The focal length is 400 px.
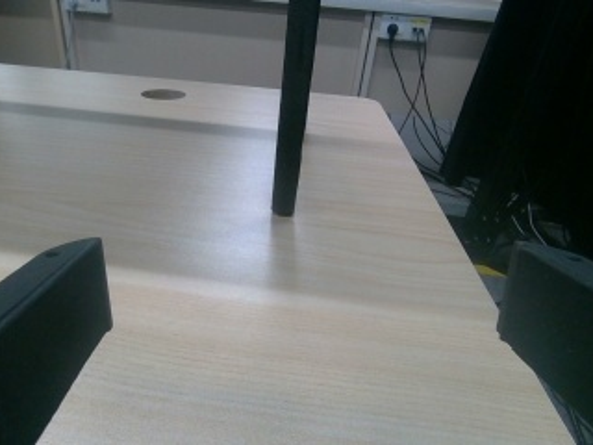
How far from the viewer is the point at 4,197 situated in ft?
0.70

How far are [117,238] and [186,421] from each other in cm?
10.8

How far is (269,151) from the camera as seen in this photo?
0.32m

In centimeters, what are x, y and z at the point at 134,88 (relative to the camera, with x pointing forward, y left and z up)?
(45.1, 18.8, 15.5)

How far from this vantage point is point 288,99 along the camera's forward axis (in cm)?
18.8

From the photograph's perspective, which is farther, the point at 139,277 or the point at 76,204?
the point at 76,204

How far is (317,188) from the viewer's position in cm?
27.0

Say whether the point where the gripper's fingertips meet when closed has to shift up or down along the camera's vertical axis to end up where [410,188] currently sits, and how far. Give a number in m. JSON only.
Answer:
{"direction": "up", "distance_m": 0.032}

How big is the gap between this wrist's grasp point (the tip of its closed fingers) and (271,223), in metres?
0.11

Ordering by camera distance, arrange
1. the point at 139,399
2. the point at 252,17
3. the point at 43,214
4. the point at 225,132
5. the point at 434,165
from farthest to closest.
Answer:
the point at 434,165, the point at 252,17, the point at 225,132, the point at 43,214, the point at 139,399

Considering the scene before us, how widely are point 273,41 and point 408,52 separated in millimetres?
494

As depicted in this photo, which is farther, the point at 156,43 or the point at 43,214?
the point at 156,43

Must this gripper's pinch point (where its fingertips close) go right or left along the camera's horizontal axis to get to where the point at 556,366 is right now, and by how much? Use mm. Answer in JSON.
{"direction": "right", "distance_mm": 51}

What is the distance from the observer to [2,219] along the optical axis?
195 millimetres

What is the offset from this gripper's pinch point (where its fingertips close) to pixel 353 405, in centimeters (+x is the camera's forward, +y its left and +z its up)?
(1.8, -1.8, -5.0)

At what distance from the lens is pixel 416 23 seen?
1.44 metres

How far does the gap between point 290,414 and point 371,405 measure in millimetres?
27

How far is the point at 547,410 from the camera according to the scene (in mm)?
140

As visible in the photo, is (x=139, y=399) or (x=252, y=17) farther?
(x=252, y=17)

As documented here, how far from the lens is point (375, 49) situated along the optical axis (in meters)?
1.49

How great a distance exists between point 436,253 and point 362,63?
56.89 inches

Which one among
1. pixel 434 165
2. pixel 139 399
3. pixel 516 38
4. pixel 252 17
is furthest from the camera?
pixel 434 165

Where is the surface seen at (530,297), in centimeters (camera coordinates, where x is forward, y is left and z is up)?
(8.8, -4.9, -1.6)

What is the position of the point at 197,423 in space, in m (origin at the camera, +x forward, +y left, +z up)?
(0.117, 0.030, -0.060)

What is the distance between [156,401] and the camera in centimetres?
12.1

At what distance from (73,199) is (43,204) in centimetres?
1.5

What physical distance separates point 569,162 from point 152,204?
50.92 inches
